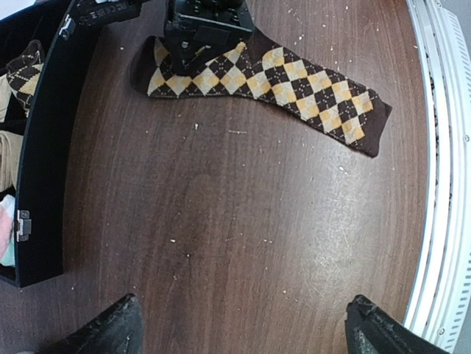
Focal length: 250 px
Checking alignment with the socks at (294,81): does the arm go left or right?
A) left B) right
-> B)
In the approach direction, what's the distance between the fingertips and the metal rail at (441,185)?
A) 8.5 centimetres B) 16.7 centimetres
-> B)
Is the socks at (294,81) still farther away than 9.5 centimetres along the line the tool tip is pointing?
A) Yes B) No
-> A)
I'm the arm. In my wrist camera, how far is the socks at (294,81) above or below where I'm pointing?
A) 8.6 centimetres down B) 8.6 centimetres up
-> B)
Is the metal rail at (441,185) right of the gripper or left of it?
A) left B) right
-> B)
